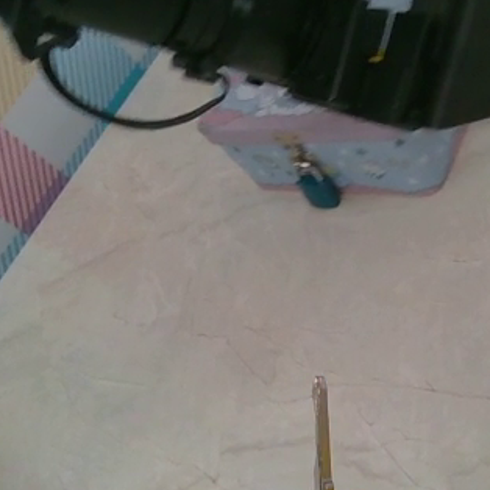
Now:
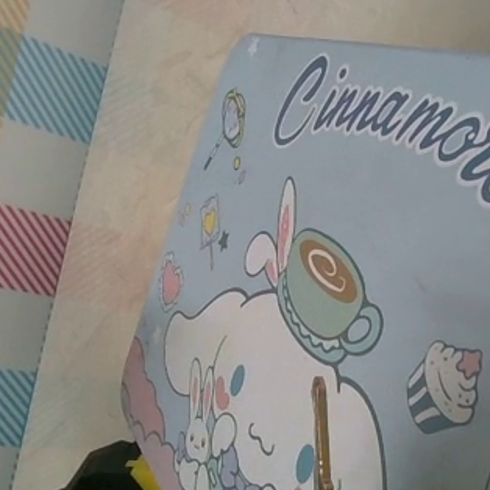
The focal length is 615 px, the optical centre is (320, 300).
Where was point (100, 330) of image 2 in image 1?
[111, 255]
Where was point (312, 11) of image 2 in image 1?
hidden
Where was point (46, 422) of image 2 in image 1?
[4, 327]
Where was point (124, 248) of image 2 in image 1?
[156, 198]
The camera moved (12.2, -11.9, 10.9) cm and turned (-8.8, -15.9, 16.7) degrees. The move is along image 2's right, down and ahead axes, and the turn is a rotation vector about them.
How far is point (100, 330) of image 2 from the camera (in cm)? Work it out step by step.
Match in image 1: (111, 255)
Lens distortion: small
Corrected for the turn = (111, 255) rotated by (8.8, 15.9, -16.7) degrees = (268, 200)
Disparity in x = 268 - 100 = 168 px
Pixels from centre = 268 - 320 = -52 px
Depth = (focal length * move right - pixels from centre * move ahead) / disparity = (615 * 12.2 - (-52) * 10.9) / 168 = (7503 - (-566.8)) / 168 = 8069.8 / 168 = 48.0 cm
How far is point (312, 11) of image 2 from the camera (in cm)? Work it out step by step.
Match in image 1: hidden, so can't triangulate
Estimated depth ≈ 30.5 cm
